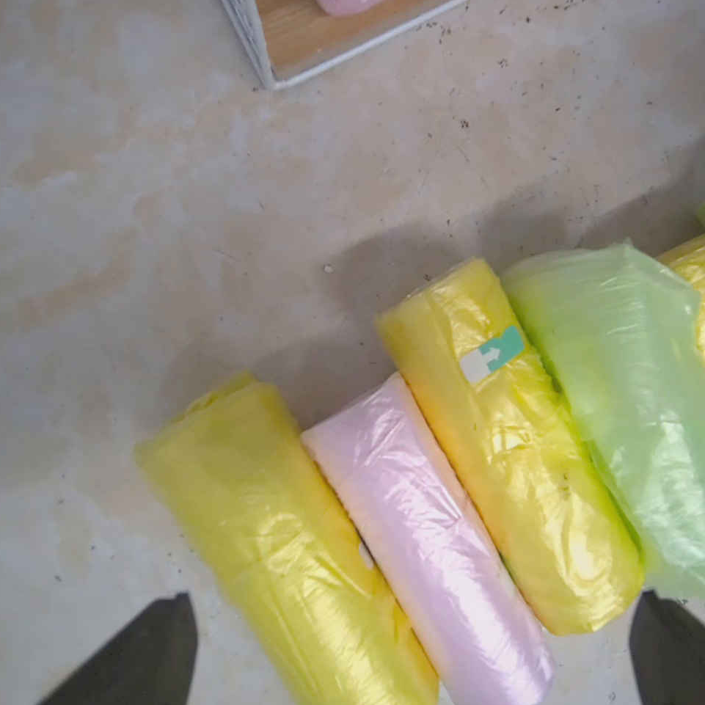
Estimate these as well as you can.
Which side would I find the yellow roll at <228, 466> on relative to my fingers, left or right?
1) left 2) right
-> 1
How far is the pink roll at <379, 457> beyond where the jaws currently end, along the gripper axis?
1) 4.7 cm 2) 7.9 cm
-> 2
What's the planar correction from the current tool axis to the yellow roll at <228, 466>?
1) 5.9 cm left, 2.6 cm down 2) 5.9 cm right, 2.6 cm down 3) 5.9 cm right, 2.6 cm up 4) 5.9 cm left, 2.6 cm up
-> 1
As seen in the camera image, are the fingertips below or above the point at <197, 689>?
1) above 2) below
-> 1
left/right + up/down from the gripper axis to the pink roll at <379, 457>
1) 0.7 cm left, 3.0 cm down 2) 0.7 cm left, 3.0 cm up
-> 1
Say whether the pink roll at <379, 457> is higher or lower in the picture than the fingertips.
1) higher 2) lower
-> 1
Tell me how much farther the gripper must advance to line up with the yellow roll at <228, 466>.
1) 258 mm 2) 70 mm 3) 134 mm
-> 2
